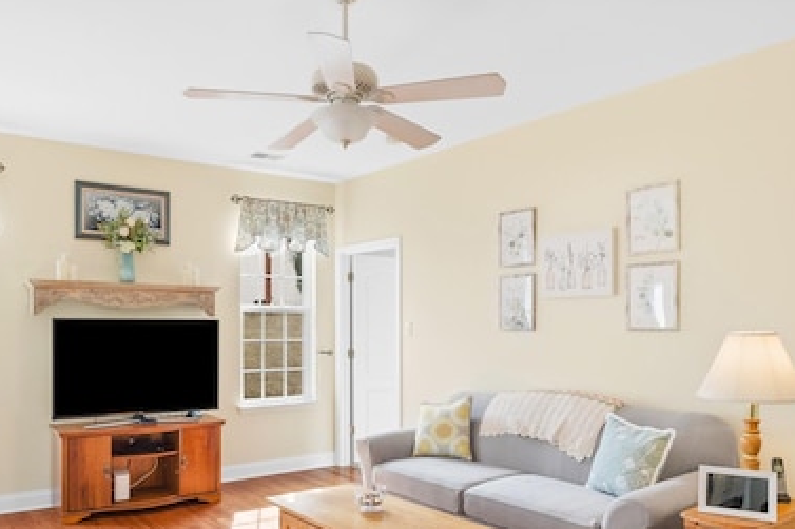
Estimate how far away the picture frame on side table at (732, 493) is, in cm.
280.5
